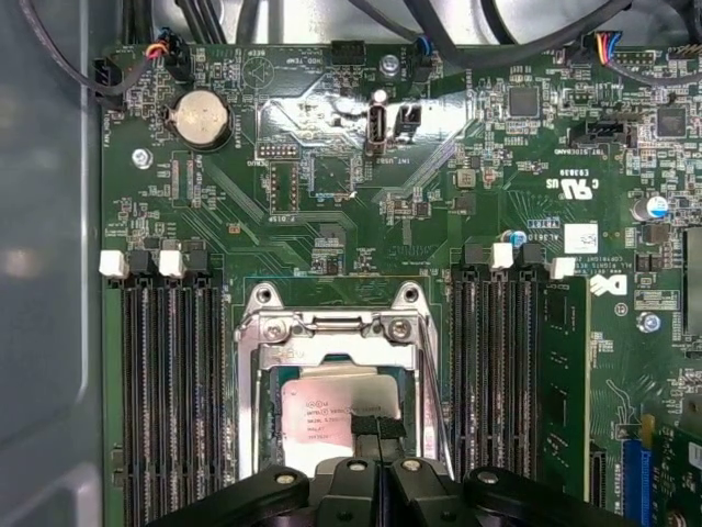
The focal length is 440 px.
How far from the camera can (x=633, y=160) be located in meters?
0.17

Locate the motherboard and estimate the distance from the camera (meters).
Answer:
[328, 165], 0.170 meters

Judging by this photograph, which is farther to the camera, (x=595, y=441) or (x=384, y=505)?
(x=595, y=441)

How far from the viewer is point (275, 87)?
169mm

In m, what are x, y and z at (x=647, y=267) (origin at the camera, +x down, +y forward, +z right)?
(-0.001, 0.170, 0.118)

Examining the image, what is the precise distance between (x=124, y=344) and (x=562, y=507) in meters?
0.15

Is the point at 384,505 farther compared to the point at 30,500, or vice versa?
the point at 30,500

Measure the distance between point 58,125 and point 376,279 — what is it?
0.12m

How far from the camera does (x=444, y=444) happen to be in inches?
6.66

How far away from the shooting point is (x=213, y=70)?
0.17 metres

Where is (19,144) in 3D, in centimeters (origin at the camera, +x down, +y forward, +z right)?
(-3.8, 13.0, -10.0)

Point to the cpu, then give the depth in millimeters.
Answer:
[325,412], 162 millimeters

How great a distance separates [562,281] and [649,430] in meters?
0.07

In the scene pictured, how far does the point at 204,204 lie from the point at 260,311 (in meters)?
0.05

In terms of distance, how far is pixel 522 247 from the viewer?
15.4cm

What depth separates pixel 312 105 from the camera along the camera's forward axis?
0.17 m

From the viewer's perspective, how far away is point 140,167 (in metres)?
0.17

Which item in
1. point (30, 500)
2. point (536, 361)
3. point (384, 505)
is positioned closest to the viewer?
point (384, 505)

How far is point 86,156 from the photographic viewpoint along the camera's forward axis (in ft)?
0.53
